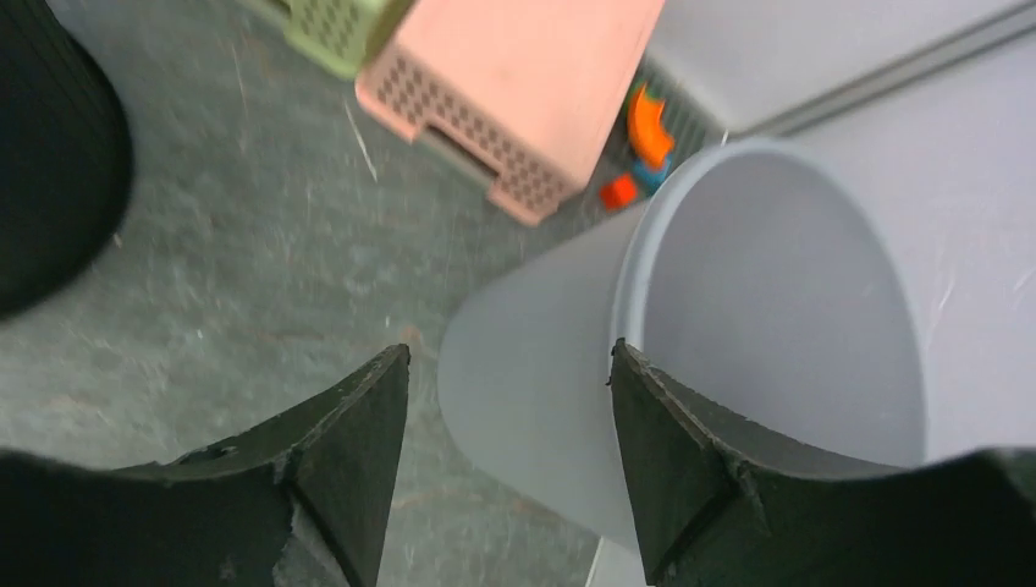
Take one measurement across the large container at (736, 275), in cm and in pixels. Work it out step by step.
Real size ≈ 33.1 cm
Edges: (445, 416), (898, 281)
Size in the image = √((898 − 445)² + (416 − 281)²) = 473 px
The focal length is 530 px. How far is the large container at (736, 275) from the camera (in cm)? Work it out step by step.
Distance from the camera = focal length × real size ÷ size in the image = 530 × 33.1 ÷ 473 = 37.1 cm
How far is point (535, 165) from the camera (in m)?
0.445
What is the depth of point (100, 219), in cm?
34.2
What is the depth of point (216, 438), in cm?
36.3
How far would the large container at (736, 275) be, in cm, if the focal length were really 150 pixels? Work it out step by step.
Distance from the camera = focal length × real size ÷ size in the image = 150 × 33.1 ÷ 473 = 10.5 cm
